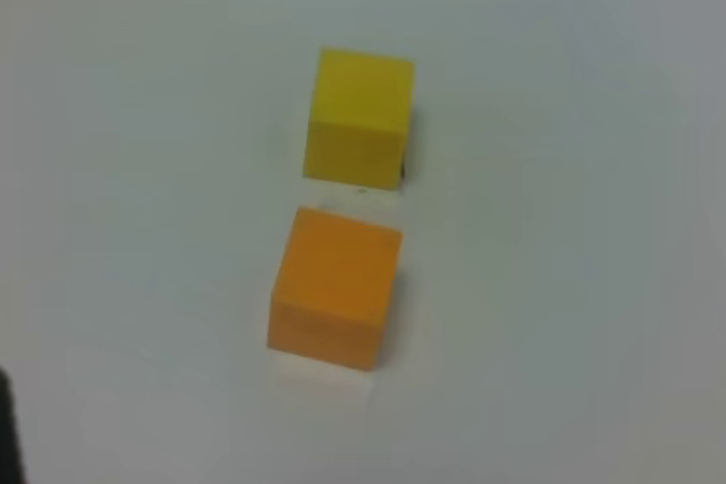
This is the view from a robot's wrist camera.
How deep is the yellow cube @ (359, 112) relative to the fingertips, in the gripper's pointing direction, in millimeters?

285 mm

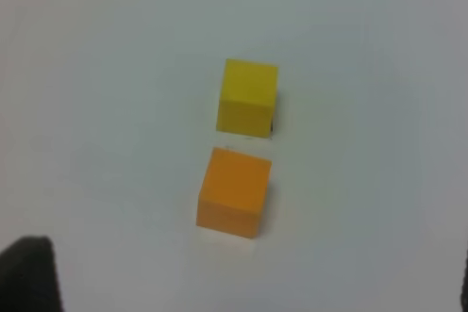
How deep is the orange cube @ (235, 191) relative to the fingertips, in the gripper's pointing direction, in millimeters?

218 mm

